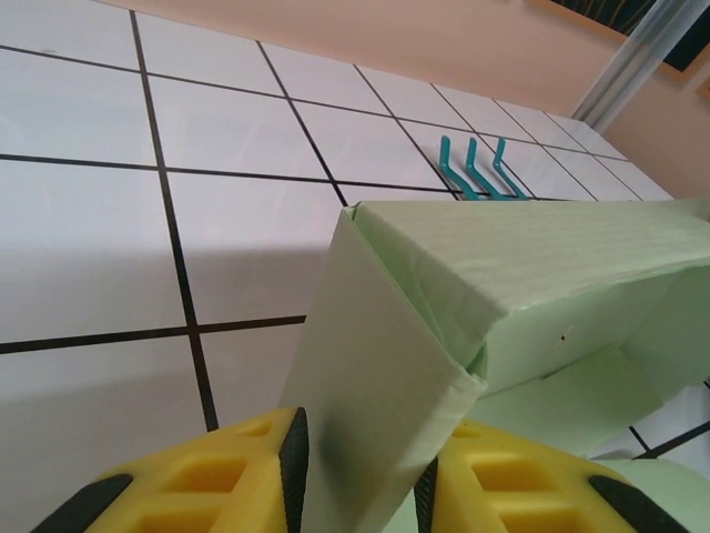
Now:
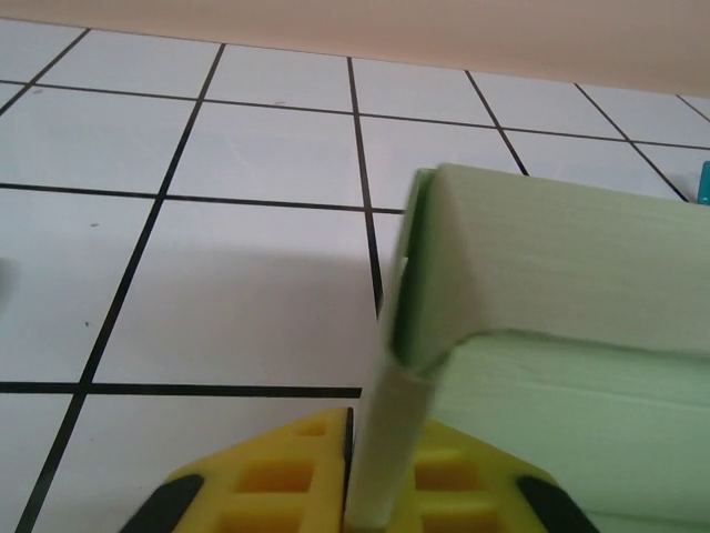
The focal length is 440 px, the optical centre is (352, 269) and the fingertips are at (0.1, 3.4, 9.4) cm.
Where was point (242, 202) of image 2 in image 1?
[4, 158]
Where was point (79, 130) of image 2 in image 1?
out of view
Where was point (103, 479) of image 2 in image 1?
out of view
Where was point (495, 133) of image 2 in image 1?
[285, 103]
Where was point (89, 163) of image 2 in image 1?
out of view
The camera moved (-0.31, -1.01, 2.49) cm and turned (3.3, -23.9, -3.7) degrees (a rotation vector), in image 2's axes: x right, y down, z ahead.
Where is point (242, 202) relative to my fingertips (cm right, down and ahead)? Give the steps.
In image 1: (4, 158)
Lens distortion: small
Without the rotation = (4, 158) rotated by (-3.3, 23.9, 3.7) degrees = (246, 190)
Parallax in y = 190 - 202 = -12 px
Pixels from centre = 190 - 269 = -79 px
Depth = (focal length * move down - pixels from centre * move ahead) / parallax = (440 * (-1.01) - (-79) * 2.49) / (-12) = (-444.4 - (-196.71)) / (-12) = -247.69 / (-12) = 20.6 cm
Right of the camera = (x - centre x) * depth / focal length = (242 - 352) * 20.6 / 440 = -5.2 cm
Down from the camera = (y - centre y) * depth / focal length = (202 - 269) * 20.6 / 440 = -3.1 cm
Offset = (right, down, depth) - fingertips = (-5.2, -3.1, 20.6) - (0.1, 3.4, 9.4) = (-5.3, -6.5, 11.2) cm
Would closing now pinch that exact spot? no
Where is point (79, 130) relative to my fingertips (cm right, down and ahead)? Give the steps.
In image 1: out of view, so can't triangulate
Depth: about 23.6 cm
Right of the camera: about -14.9 cm
Down from the camera: about -7.5 cm
Offset = (right, down, depth) - fingertips = (-14.9, -7.5, 23.6) - (0.1, 3.4, 9.4) = (-15.0, -10.9, 14.2) cm
Would closing now pinch that exact spot? no
